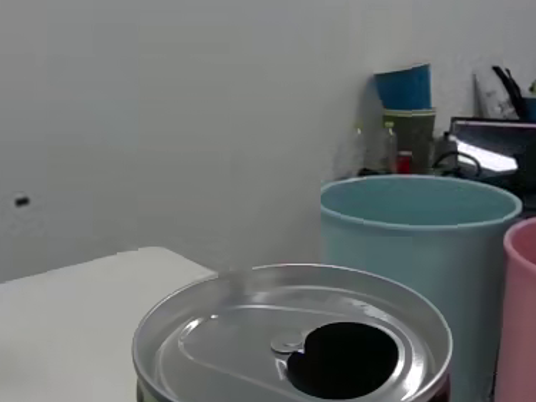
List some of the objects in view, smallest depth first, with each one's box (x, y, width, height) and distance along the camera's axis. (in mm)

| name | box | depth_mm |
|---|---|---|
| blue bucket | [373, 64, 59, 47] | 1966 |
| clear plastic bottle | [372, 121, 26, 53] | 2026 |
| clear plastic bottle | [334, 123, 32, 57] | 2051 |

